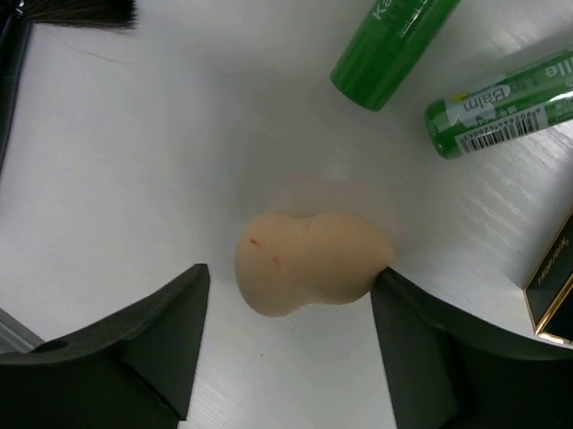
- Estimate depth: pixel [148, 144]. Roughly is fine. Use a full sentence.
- In this image, the depth of pixel [148, 144] is roughly 164 mm.
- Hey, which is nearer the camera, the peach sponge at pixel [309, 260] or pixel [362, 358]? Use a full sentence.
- Between the peach sponge at pixel [309, 260] and pixel [362, 358], the one more in the foreground is the peach sponge at pixel [309, 260].
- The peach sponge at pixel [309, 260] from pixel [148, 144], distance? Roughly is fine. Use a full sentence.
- The estimated distance from pixel [148, 144] to the peach sponge at pixel [309, 260] is 88 mm.
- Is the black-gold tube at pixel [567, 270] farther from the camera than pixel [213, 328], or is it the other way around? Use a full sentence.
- Of the black-gold tube at pixel [567, 270] and pixel [213, 328], the camera is farther from pixel [213, 328].
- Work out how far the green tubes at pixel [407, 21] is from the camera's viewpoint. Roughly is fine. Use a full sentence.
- In this image, the depth of the green tubes at pixel [407, 21] is roughly 96 mm.
